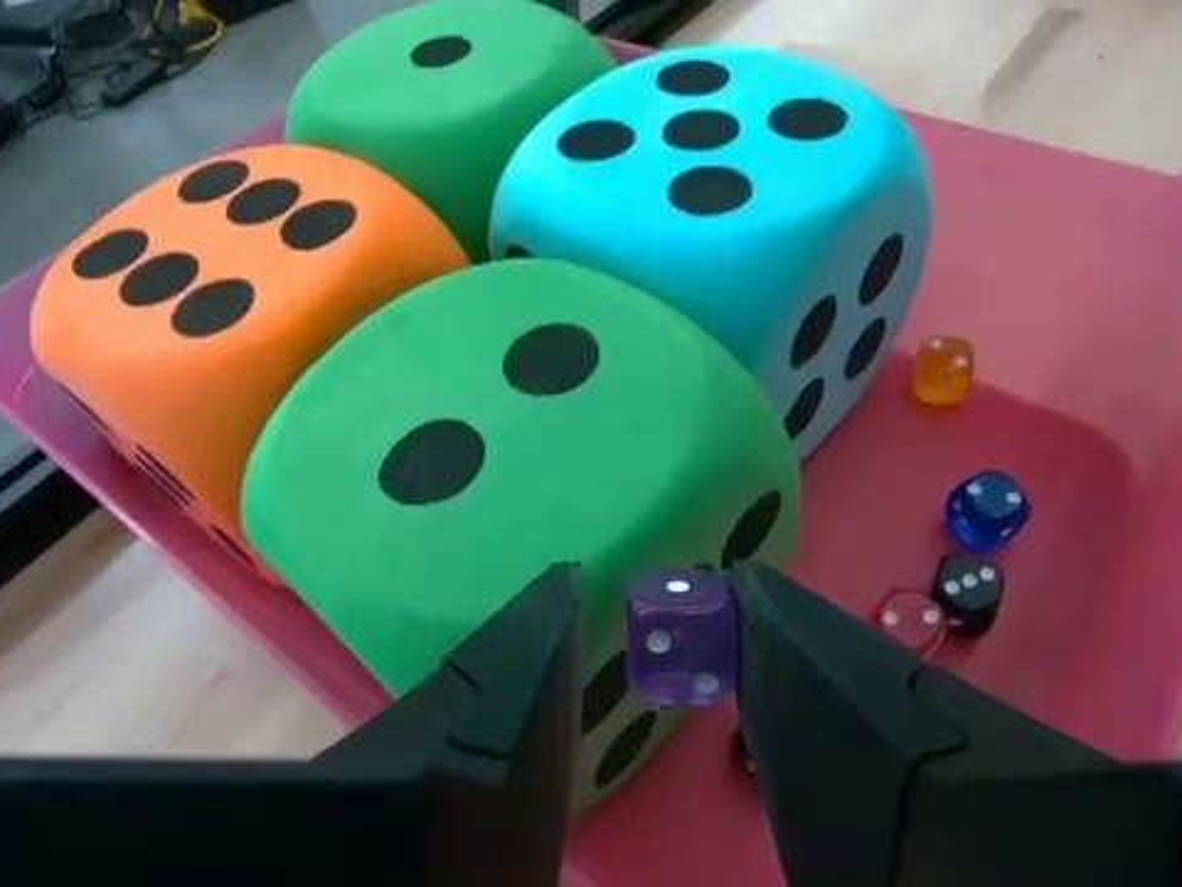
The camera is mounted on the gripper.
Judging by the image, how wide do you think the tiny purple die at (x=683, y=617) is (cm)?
roughly 1.3 cm
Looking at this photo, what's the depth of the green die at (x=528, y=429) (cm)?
roughly 12.9 cm
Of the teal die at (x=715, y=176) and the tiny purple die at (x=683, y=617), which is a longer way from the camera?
the teal die
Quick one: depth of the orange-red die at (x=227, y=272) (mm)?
roughly 164 mm
